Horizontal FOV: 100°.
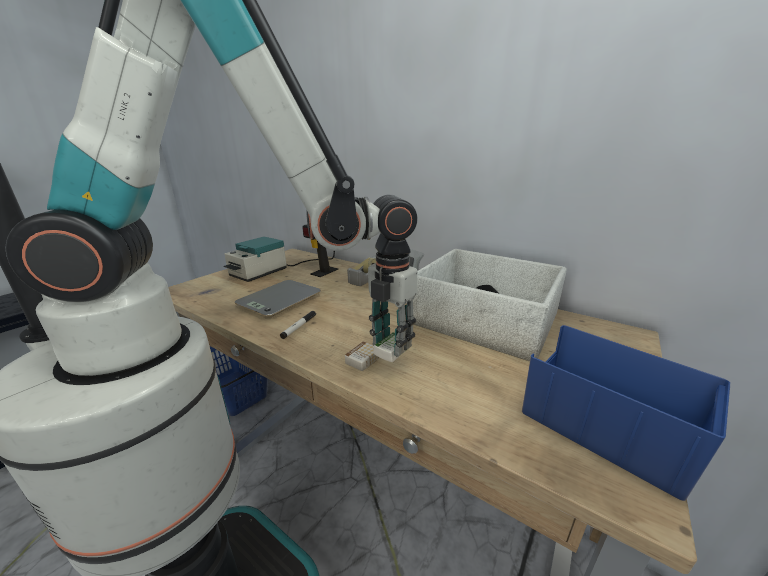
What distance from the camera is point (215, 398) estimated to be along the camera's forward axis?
593 mm

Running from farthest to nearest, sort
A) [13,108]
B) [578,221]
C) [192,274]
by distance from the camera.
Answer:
[192,274]
[13,108]
[578,221]

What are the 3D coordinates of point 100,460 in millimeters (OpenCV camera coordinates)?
(-384, 234, 440)

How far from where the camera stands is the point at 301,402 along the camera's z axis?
5.782 ft

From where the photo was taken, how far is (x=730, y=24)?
0.618 meters

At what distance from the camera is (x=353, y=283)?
3.748 ft

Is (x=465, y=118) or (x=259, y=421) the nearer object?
(x=465, y=118)

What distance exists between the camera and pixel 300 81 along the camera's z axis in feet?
4.008

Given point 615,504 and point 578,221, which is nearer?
point 615,504

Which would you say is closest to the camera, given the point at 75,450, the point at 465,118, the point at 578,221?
the point at 75,450

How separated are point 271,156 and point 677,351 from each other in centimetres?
158.4

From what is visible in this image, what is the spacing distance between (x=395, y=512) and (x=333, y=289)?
0.901 metres

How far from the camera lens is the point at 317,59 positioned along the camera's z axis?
3.770ft

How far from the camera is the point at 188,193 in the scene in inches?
76.95

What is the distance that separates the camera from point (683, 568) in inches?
15.31

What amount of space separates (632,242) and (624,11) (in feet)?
1.648

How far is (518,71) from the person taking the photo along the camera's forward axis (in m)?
0.830

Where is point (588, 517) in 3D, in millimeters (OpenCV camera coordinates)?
(276, 310, 439)

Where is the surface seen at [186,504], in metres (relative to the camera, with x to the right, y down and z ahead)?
(-0.331, 0.363, 0.545)

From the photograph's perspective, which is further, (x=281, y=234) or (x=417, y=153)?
(x=281, y=234)

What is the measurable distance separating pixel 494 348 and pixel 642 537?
40.5 cm

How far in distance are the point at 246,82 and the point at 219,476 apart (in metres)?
0.658

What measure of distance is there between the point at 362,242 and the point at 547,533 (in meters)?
1.035
